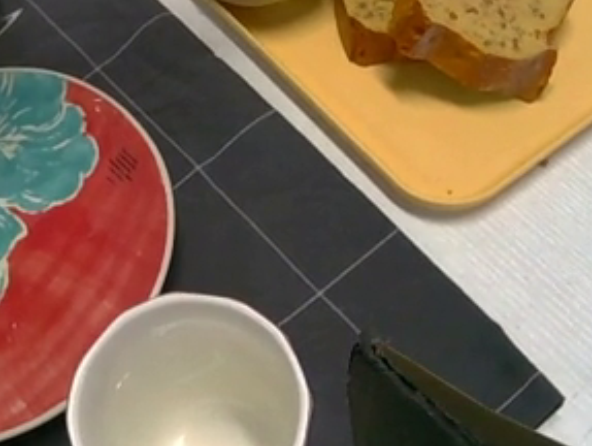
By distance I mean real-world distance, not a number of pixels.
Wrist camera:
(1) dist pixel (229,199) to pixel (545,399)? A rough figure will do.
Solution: About 181 mm.
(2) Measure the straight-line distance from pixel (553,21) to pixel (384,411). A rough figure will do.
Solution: About 353 mm.
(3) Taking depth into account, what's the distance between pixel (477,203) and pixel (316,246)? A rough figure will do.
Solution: About 81 mm.
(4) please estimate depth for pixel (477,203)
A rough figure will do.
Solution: About 419 mm.
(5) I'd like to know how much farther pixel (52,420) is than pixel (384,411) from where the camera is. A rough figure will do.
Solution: About 240 mm.
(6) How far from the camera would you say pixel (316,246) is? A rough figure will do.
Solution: About 419 mm.
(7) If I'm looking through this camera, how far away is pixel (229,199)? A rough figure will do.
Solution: About 433 mm.
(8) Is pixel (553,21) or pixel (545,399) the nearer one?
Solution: Pixel (545,399).
